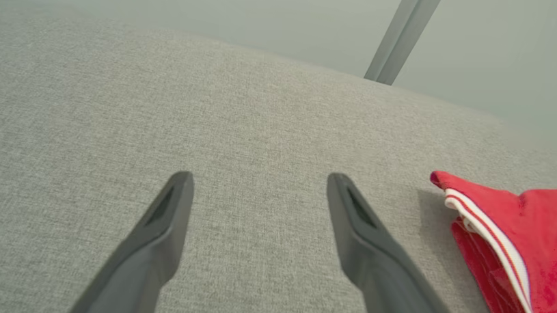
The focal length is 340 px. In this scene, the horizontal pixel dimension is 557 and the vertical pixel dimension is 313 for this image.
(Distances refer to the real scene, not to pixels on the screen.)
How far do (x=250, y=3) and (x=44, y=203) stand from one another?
59.4 centimetres

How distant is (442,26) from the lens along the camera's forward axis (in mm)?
704

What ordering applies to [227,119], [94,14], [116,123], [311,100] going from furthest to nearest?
[94,14] > [311,100] > [227,119] > [116,123]

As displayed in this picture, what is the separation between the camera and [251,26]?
0.68 metres

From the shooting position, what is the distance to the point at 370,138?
30.4 cm

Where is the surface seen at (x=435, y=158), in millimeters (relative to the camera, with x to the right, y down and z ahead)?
(140, 1, 308)

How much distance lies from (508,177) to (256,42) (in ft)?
1.73

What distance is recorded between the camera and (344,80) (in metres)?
0.42

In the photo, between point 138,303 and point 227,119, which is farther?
point 227,119

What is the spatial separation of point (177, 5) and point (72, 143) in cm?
54.3

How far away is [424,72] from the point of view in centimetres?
76.8

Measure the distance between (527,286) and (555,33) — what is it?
2.503 ft

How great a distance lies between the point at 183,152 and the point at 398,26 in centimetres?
62.5

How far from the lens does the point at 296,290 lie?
0.563 ft

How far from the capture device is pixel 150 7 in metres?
0.65

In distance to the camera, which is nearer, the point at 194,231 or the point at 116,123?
the point at 194,231

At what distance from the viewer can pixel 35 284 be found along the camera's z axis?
0.443ft

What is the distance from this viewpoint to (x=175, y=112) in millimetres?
250

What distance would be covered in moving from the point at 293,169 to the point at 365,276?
6.29 inches

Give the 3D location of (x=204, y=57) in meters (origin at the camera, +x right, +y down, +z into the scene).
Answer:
(-0.077, -0.106, 0.346)

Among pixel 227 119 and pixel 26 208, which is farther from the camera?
pixel 227 119

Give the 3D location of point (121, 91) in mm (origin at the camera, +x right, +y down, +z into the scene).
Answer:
(-123, -52, 252)

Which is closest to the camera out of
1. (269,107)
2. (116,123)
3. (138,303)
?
(138,303)
